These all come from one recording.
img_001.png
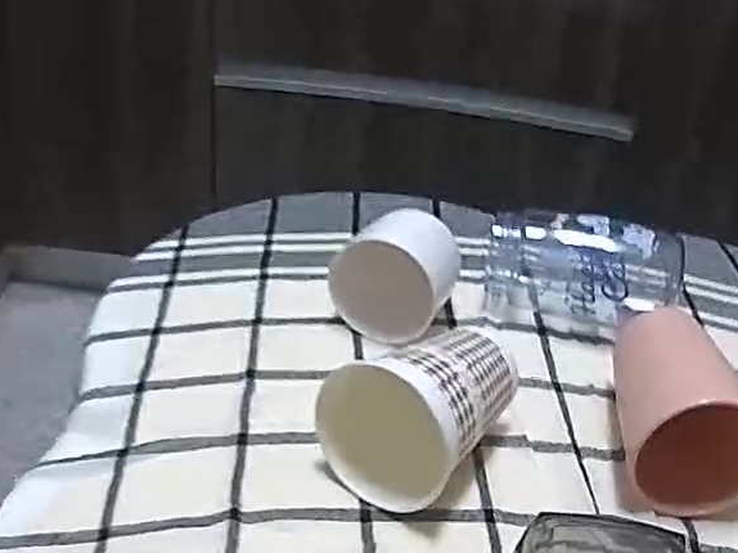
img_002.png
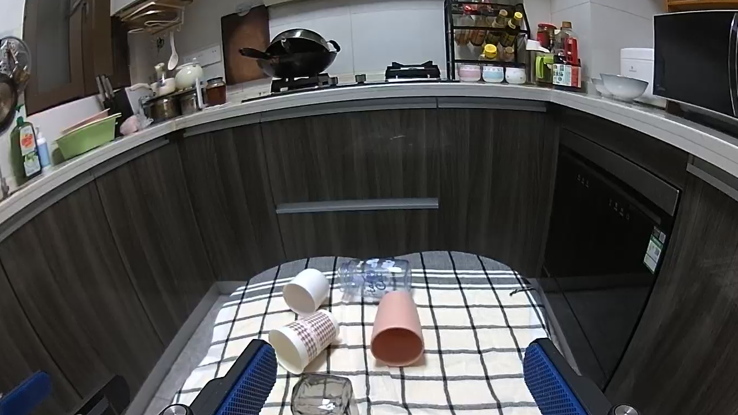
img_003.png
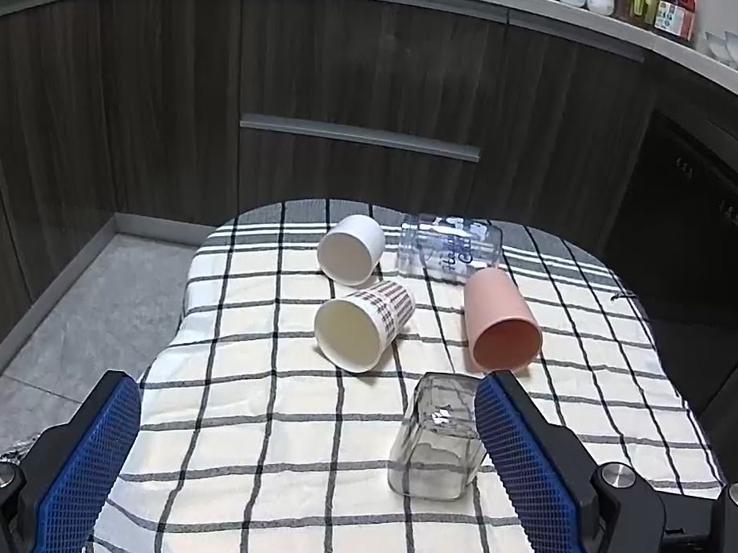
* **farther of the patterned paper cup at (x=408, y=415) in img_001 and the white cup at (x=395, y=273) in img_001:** white cup
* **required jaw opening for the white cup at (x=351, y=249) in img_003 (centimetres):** 7.0
